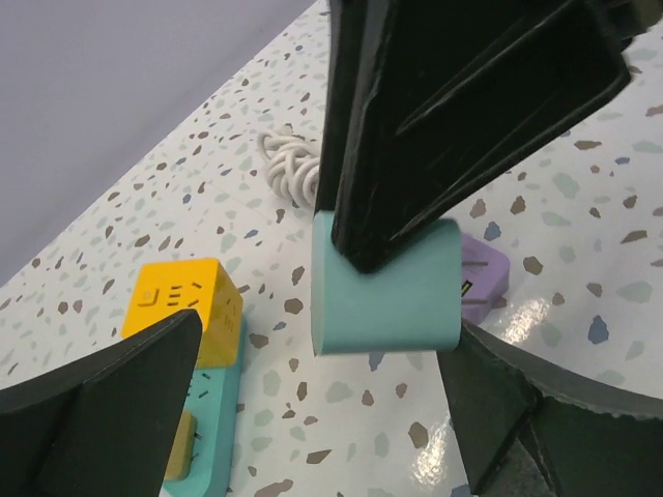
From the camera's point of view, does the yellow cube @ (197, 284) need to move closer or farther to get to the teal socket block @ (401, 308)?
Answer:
Closer
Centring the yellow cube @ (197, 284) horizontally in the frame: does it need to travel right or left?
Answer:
Right
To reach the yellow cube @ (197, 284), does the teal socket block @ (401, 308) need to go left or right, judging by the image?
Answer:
Left
